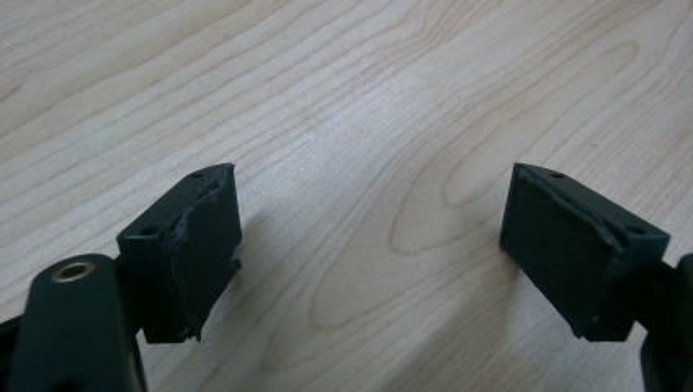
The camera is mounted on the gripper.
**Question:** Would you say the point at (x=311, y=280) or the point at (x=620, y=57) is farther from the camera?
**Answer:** point at (x=620, y=57)

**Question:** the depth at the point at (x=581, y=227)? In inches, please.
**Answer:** 2.4

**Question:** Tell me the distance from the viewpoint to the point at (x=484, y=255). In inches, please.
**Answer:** 3.9

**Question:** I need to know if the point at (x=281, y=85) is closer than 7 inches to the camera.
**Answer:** Yep

